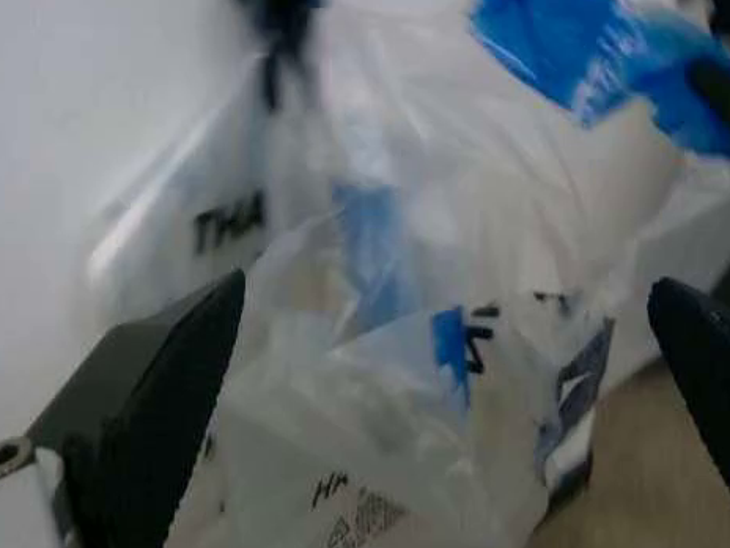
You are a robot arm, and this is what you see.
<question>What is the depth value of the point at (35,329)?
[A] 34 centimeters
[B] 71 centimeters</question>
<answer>[A] 34 centimeters</answer>
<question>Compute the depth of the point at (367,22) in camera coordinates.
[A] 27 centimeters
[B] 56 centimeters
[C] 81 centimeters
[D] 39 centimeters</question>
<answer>[D] 39 centimeters</answer>
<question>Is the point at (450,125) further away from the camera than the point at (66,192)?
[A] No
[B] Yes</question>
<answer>[B] Yes</answer>
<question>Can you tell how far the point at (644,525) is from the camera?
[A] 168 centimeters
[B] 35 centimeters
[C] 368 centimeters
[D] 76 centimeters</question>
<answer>[D] 76 centimeters</answer>
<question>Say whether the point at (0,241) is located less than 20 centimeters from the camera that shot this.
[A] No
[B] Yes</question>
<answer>[A] No</answer>
